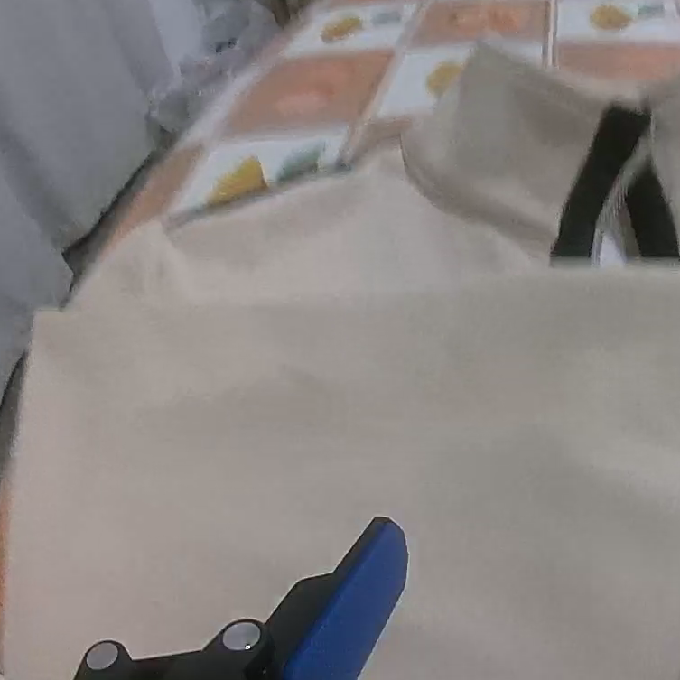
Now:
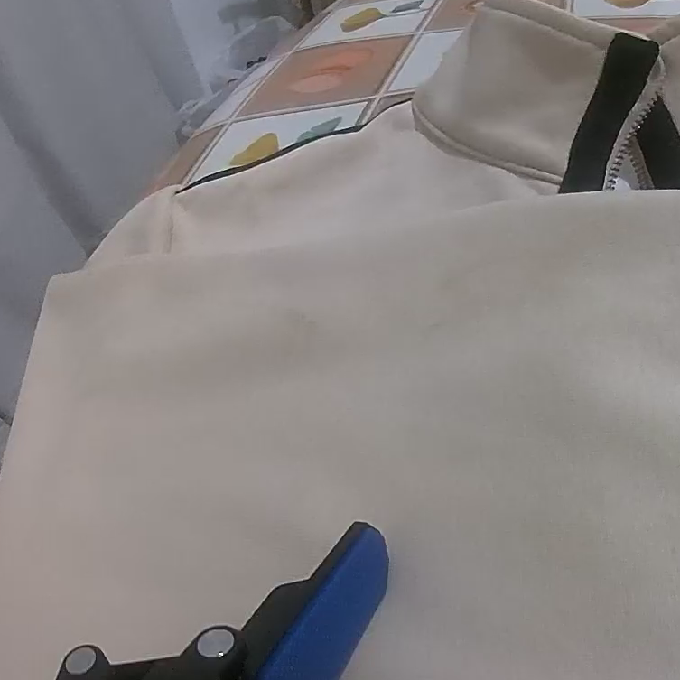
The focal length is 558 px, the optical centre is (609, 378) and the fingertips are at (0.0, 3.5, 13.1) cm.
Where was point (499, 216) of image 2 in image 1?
[498, 286]
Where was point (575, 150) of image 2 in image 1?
[567, 213]
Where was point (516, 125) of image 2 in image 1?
[510, 185]
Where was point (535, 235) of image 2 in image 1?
[532, 306]
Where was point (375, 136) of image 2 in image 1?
[366, 181]
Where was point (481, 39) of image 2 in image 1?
[476, 94]
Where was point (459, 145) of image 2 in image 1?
[452, 201]
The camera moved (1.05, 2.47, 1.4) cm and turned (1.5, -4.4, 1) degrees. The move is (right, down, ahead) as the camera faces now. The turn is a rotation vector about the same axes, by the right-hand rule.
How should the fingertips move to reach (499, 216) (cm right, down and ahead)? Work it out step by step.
Same point in image 1: (498, 286)
Lens distortion: small
With the camera's turn undone = (498, 286) rotated by (-1.5, 4.4, -1) degrees = (541, 304)
Shift in y = 304 - 216 = 88 px
Pixels from centre = 304 - 378 = -74 px
Depth = (focal length * move down - pixels from centre * move ahead) / shift = (558 * 2.47 - (-74) * 1.4) / 88 = (1378.26 - (-103.6)) / 88 = 1481.86 / 88 = 16.8 cm
Right of the camera ≈ -3.4 cm
Down from the camera ≈ -5.1 cm
Offset = (right, down, depth) - fingertips = (-3.4, -5.1, 16.8) - (0.0, 3.5, 13.1) = (-3.4, -8.6, 3.7) cm
Is that point where the fingertips would close? no
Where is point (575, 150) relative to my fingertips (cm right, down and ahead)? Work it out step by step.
Same point in image 1: (567, 213)
Lens distortion: too large to triangulate
Estimated depth ≈ 17.5 cm
Right of the camera ≈ -1.1 cm
Down from the camera ≈ -7.6 cm
Offset = (right, down, depth) - fingertips = (-1.1, -7.6, 17.5) - (0.0, 3.5, 13.1) = (-1.1, -11.1, 4.4) cm
Is that point where the fingertips would close? no
